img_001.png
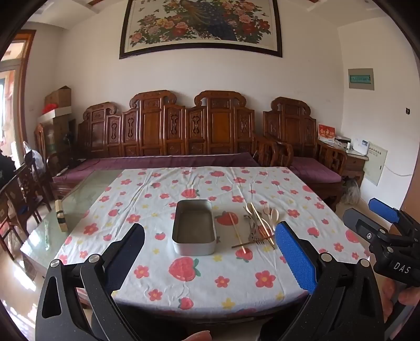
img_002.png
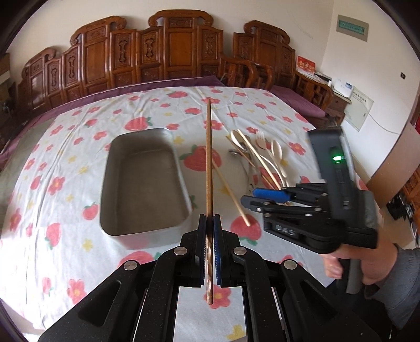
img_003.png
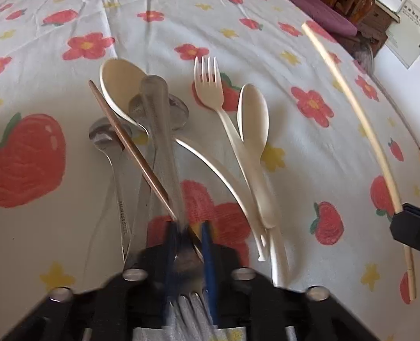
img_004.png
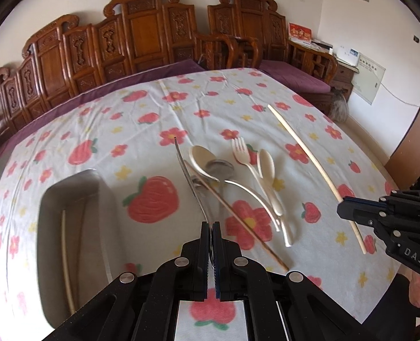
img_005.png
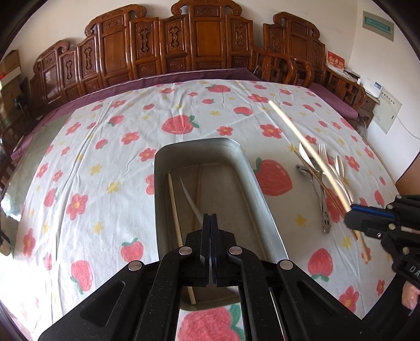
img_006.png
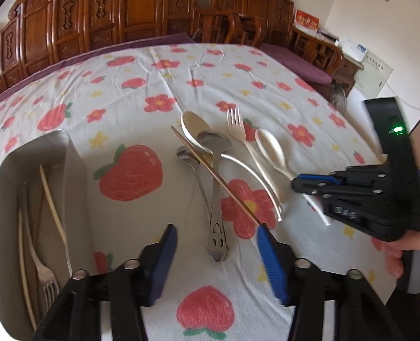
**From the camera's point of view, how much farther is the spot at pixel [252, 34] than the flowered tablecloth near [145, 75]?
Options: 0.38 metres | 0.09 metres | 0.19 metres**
0.38 metres

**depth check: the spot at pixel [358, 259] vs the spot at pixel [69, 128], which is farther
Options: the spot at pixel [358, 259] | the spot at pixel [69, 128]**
the spot at pixel [69, 128]

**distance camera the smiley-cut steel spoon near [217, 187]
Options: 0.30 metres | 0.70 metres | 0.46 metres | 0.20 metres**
0.20 metres

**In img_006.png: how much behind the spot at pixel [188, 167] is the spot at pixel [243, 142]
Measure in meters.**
0.04 metres

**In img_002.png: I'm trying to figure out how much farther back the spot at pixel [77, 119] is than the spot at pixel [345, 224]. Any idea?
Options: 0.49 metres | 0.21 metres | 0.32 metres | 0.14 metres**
0.32 metres

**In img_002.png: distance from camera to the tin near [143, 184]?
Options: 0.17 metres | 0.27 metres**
0.27 metres

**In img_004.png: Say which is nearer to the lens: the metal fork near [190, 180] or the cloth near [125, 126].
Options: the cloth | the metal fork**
the metal fork

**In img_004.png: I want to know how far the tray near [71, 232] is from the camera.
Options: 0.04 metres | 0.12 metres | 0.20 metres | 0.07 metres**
0.20 metres

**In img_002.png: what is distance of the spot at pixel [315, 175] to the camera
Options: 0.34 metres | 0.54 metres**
0.34 metres

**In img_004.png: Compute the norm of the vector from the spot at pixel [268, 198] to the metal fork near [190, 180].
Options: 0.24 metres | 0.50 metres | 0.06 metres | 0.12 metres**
0.12 metres

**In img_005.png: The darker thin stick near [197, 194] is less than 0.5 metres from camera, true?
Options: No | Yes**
Yes

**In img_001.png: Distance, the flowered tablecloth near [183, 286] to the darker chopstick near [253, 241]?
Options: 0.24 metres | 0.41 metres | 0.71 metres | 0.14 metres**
0.24 metres

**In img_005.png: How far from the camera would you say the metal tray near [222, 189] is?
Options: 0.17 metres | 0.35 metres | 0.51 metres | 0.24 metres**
0.24 metres

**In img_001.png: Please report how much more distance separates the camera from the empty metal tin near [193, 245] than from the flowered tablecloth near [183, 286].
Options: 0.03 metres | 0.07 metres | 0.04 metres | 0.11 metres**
0.07 metres

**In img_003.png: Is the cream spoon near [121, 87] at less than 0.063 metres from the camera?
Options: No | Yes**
No

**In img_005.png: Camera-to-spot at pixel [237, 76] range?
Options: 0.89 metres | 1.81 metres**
0.89 metres

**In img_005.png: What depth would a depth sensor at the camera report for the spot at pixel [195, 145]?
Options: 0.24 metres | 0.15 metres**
0.24 metres

